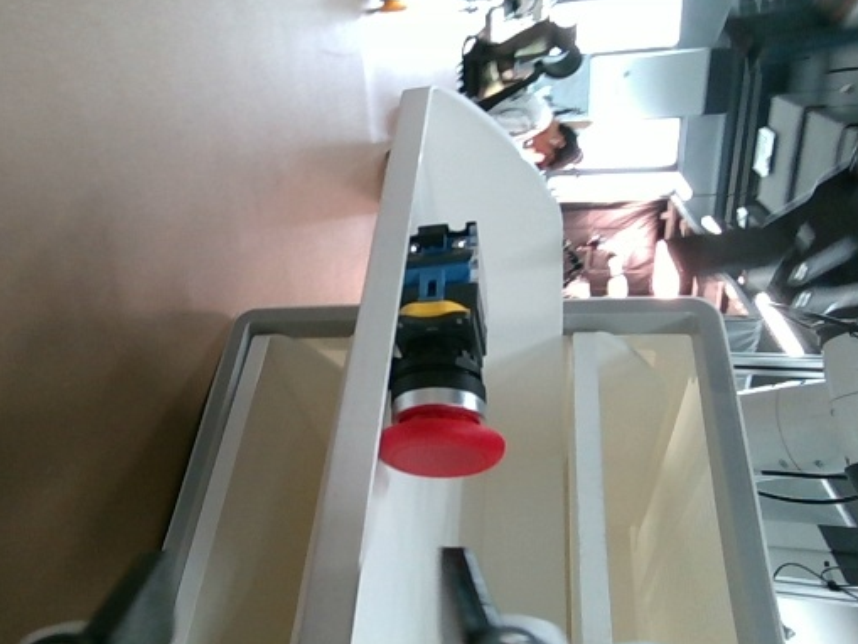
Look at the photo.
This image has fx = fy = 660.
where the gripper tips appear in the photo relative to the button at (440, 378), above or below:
below
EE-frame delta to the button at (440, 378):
right: 40 mm, up: 43 mm, forward: 49 mm
